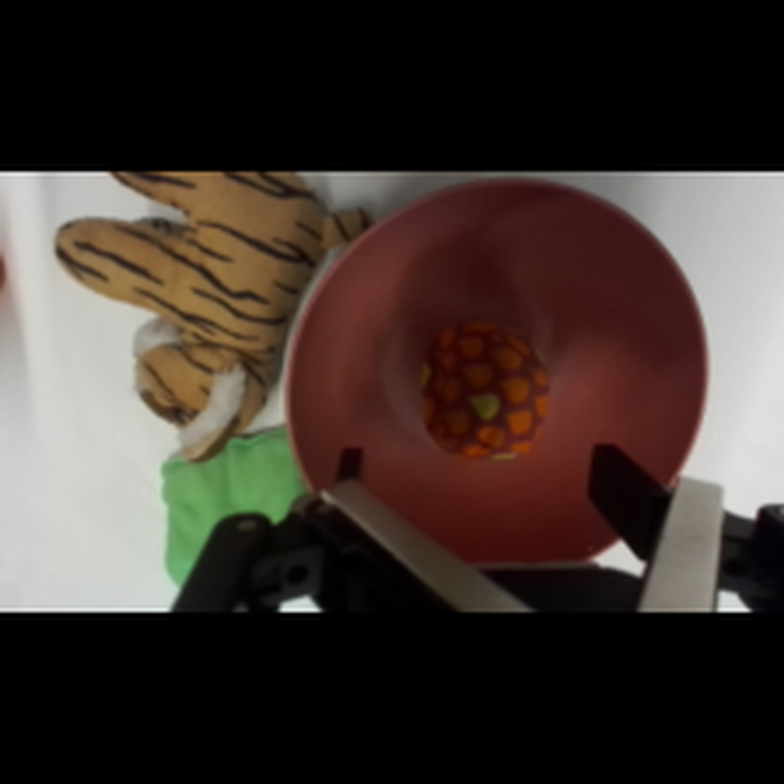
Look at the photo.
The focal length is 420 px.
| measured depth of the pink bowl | 18 centimetres. |
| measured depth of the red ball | 22 centimetres. |
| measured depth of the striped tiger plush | 16 centimetres. |
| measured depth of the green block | 22 centimetres. |
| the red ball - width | 6 centimetres. |
